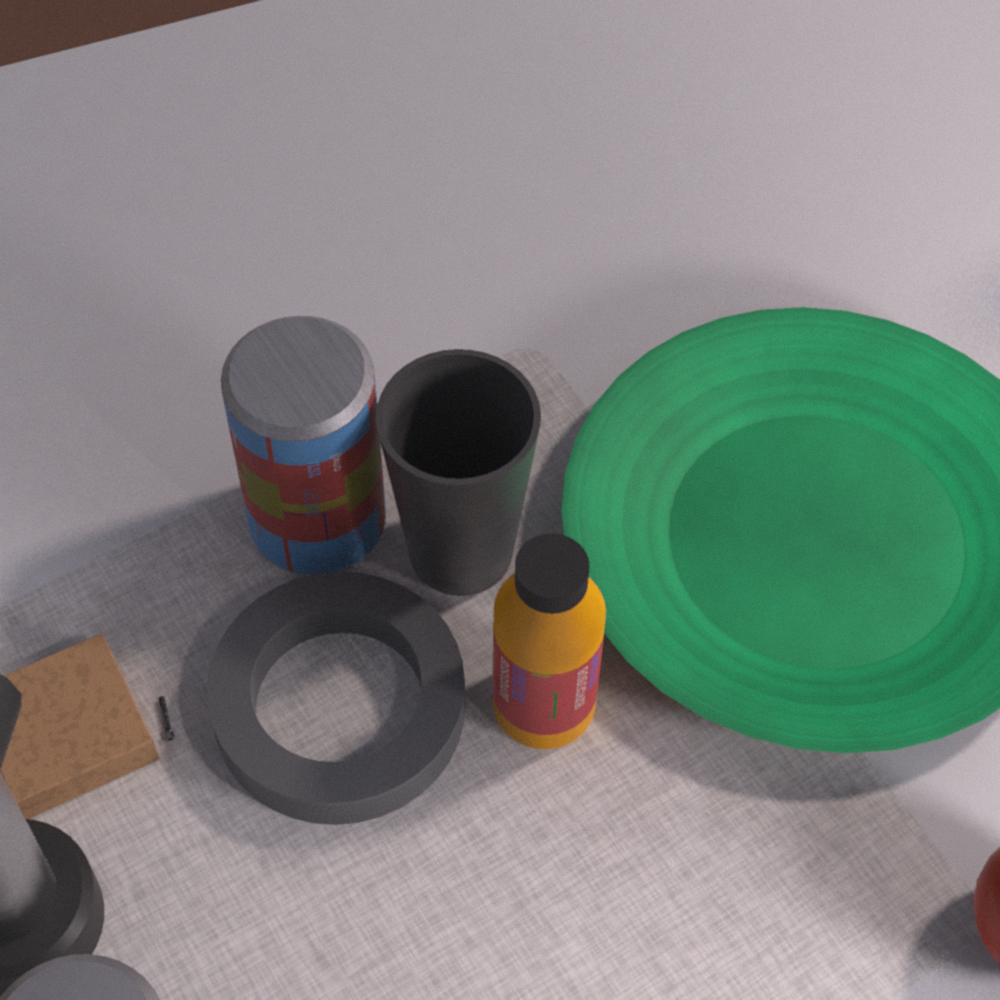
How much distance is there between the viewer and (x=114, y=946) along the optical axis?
801 mm

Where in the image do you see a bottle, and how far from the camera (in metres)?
(547, 644), 0.774 metres

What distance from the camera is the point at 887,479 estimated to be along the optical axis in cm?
92.5

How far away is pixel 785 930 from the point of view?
0.81 meters

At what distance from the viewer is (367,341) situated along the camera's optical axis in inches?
38.29

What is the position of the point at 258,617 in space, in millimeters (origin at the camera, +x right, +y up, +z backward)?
(-109, -53, -859)

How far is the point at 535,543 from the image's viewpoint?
764 millimetres

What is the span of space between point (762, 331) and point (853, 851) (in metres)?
0.27

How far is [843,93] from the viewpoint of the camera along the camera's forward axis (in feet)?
3.50

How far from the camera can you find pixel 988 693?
0.84 meters

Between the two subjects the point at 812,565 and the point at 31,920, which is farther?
the point at 812,565

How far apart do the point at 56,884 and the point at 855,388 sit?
0.45 metres

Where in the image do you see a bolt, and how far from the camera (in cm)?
(166, 720), 85.3 cm

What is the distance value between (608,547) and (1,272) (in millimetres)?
359

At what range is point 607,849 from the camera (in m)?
0.83

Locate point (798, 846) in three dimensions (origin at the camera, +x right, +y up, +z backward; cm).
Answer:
(13.0, -15.1, -82.7)

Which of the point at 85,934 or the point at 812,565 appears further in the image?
the point at 812,565

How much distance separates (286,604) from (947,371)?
1.135 ft

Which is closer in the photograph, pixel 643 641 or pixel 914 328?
pixel 643 641
